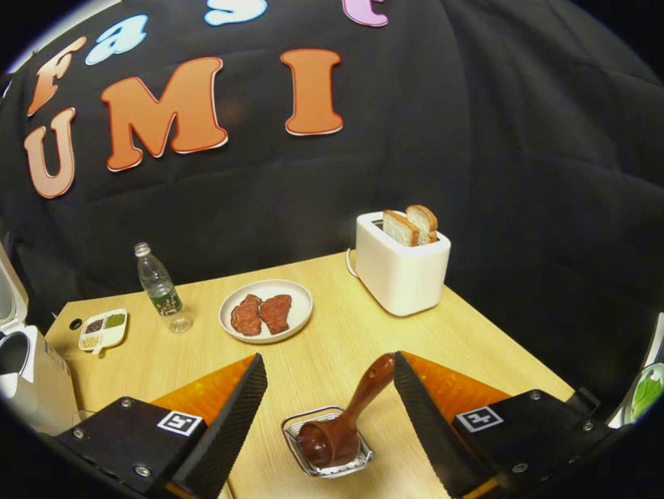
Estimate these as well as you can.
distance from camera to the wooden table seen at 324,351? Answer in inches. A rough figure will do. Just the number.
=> 17
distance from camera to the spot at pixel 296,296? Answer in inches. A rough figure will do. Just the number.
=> 23
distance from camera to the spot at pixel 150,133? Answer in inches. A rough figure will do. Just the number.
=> 20
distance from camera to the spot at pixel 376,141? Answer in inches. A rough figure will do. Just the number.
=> 28
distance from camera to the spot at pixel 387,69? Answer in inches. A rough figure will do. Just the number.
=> 24
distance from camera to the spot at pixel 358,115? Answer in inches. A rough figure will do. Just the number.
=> 26
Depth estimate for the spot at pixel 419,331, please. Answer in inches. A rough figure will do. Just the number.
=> 18
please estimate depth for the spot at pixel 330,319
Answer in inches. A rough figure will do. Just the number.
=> 20
